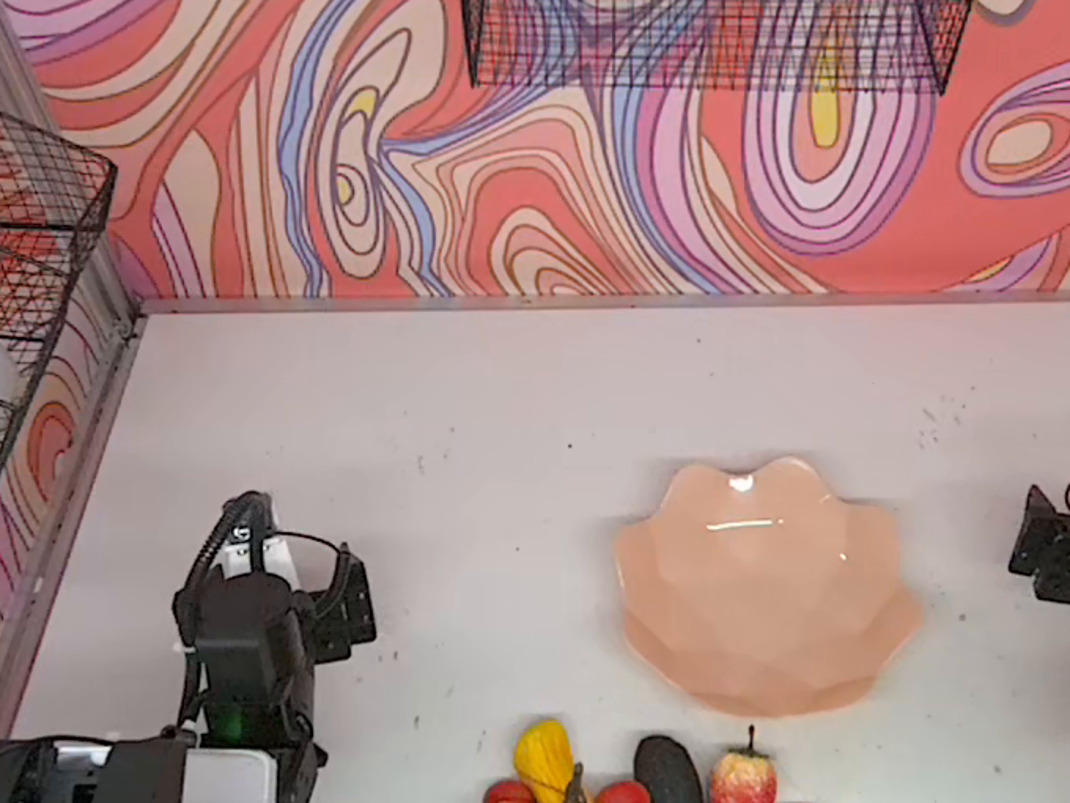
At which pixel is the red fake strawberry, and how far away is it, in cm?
(743, 784), 85.3 cm
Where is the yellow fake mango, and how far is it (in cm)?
(545, 753), 87.1 cm
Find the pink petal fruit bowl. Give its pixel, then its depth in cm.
(773, 591), 101.0 cm
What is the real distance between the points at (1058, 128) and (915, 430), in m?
0.331
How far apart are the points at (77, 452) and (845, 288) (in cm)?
82.5
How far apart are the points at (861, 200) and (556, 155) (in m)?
0.319
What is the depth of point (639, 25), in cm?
104.5
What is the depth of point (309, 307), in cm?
127.4
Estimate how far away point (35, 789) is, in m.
0.515
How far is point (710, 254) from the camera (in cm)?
124.9
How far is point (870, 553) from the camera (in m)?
1.019
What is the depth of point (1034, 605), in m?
1.002
